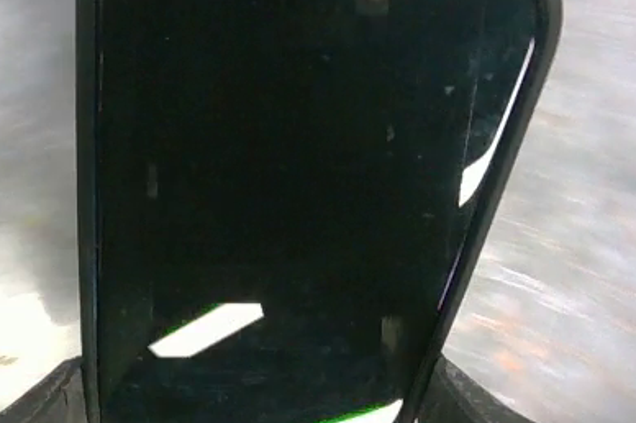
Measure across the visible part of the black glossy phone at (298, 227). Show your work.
True span: about 7.6 cm
Endpoints: (77, 227), (487, 227)
Apparent span = 487 - 77 = 410 px
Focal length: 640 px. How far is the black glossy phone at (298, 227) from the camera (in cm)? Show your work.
Depth = focal length * true span / apparent span = 640 * 7.6 / 410 = 11.9 cm
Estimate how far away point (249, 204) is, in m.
0.115
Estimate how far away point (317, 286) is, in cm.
12.4
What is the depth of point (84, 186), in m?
0.113
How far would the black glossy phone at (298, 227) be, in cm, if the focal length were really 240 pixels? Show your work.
Depth = focal length * true span / apparent span = 240 * 7.6 / 410 = 4.4 cm
